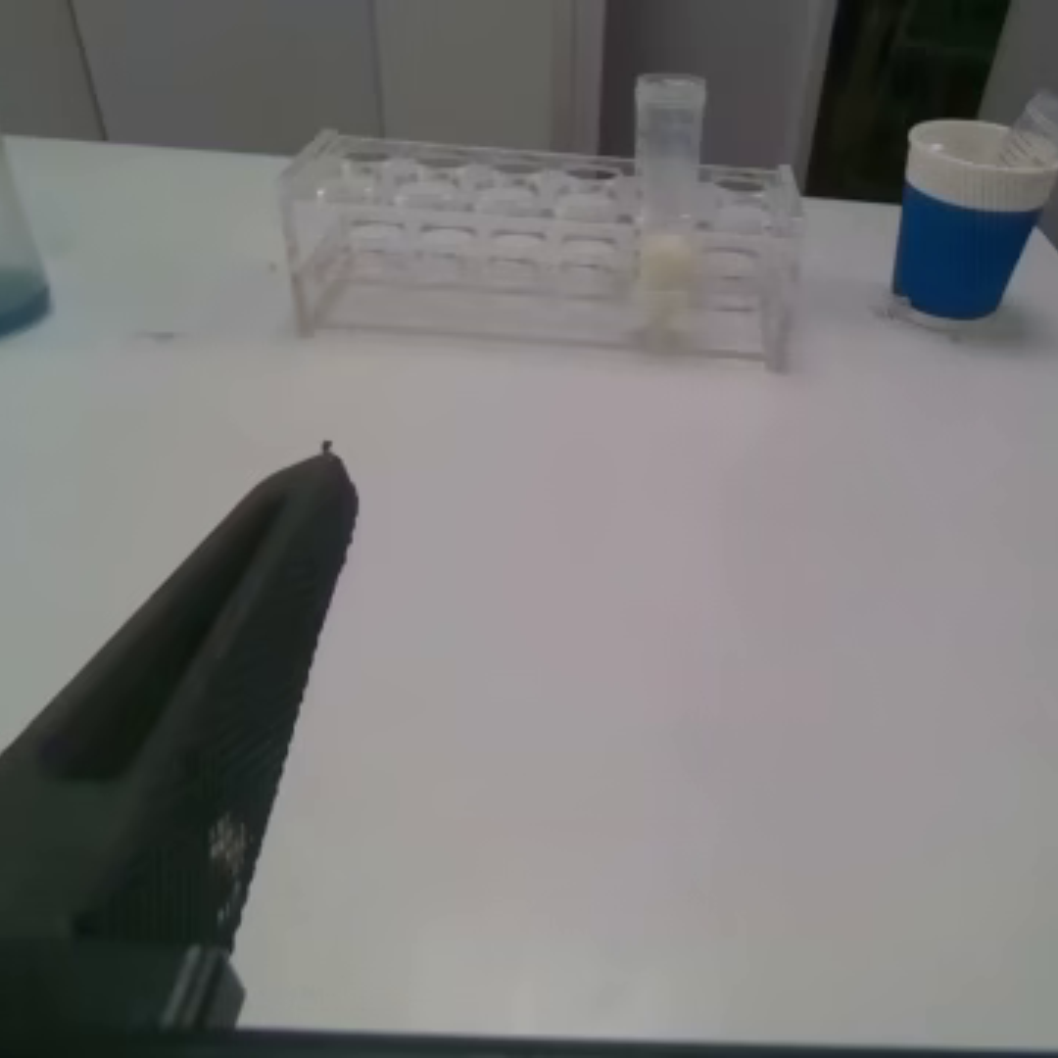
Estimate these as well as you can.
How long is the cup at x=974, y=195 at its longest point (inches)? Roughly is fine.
Roughly 4 in.
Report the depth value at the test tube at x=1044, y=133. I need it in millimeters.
Its depth is about 472 mm.
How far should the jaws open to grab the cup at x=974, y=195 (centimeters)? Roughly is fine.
Around 6 cm, I'd say.
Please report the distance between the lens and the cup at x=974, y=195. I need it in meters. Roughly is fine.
It's roughly 0.46 m from the lens.
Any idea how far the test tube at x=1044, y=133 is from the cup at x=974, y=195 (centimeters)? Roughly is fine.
I get 6 cm.
